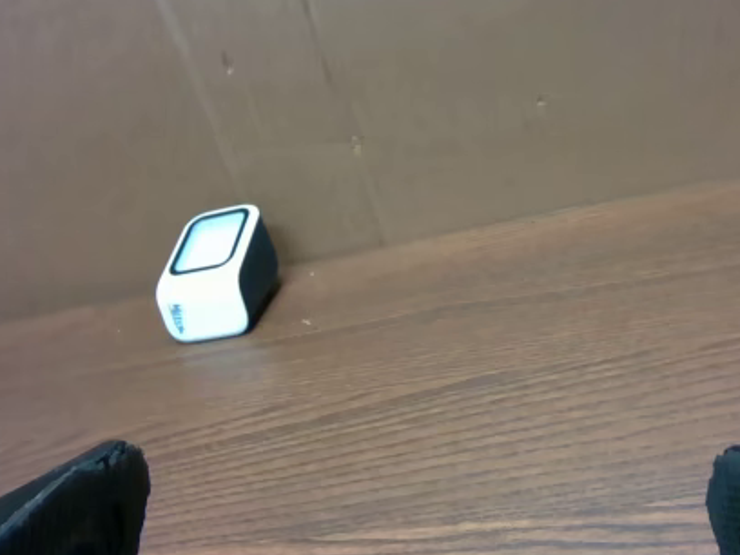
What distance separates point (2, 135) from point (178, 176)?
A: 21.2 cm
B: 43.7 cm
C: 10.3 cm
A
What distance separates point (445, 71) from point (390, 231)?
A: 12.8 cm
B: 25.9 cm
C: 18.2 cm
C
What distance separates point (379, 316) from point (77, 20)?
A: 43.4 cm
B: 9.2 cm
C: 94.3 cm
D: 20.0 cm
A
